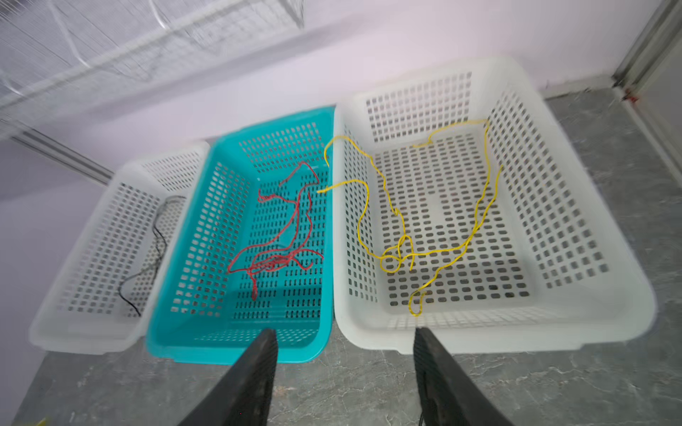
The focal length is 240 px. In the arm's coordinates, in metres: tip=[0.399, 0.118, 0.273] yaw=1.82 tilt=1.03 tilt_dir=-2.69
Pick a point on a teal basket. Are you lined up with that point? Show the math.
Teal basket: at (207, 323)
Spot straight below the gripper: (396, 348)
Error right in the picture ≈ -0.297 m
Error up in the picture ≈ 0.038 m
Picture right, in the arm's axes = (cos(yaw), sin(yaw)) = (cos(1.82), sin(1.82)) = (-0.247, 0.969)
Picture up, in the arm's axes = (-sin(yaw), cos(yaw)) = (-0.969, -0.247)
Move = error right × picture right + error up × picture up = -0.297 × (-0.247, 0.969) + 0.038 × (-0.969, -0.247) = (0.037, -0.297) m
Goal = tip + move = (0.399, 0.118) + (0.037, -0.297) = (0.436, -0.179) m
Length of the move = √(0.037² + (-0.297)²) = 0.299 m
Lined up (within 0.02 m)? 0.299 ≥ 0.02, so no
